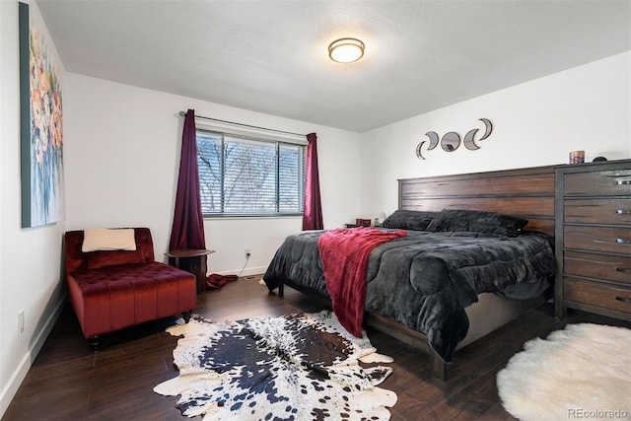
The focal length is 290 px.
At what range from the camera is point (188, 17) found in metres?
2.15

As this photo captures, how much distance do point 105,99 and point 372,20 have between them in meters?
2.99

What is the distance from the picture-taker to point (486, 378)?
5.61 ft

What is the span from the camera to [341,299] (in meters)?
2.33

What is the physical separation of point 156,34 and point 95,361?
2.49 m

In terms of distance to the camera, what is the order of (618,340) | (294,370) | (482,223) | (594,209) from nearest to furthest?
(294,370), (618,340), (594,209), (482,223)

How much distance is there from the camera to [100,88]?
3.21 metres

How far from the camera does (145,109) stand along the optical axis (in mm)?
3477

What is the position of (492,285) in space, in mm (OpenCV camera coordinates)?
(1233, 522, 2012)

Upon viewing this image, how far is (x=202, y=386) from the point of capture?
5.31ft

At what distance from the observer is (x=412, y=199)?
4539 millimetres

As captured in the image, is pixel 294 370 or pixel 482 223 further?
pixel 482 223

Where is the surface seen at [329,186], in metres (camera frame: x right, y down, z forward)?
(0.25, -0.42, 5.12)

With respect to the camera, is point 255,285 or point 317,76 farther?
point 255,285

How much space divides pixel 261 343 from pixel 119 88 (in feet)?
10.6

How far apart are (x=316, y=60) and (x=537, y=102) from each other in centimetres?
253

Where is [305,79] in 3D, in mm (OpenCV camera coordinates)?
(-114, -1445, 3182)

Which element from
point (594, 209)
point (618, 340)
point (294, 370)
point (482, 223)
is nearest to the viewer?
point (294, 370)

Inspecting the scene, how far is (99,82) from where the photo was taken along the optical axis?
320 cm

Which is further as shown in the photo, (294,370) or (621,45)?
(621,45)

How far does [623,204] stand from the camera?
7.89ft

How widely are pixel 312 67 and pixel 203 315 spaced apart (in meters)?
2.62

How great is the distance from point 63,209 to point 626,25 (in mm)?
5220
